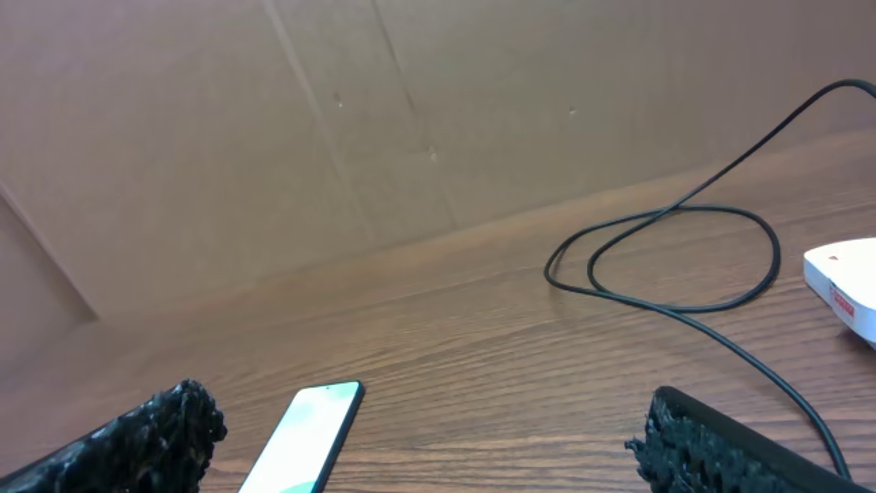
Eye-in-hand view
Counting only the direction the gripper points, the phone located at (x=303, y=449) is ahead of the jaw tips by seven inches.
The forward distance from the fingertips along the approach axis to the white adapter located at (x=838, y=262) is eight inches.
For the fingers to line up with the white adapter located at (x=838, y=262), the hand should shift eleven inches to the right.
In the wrist camera view, aligning the jaws with the phone located at (x=303, y=449) takes a move of four inches to the left and nine inches down.
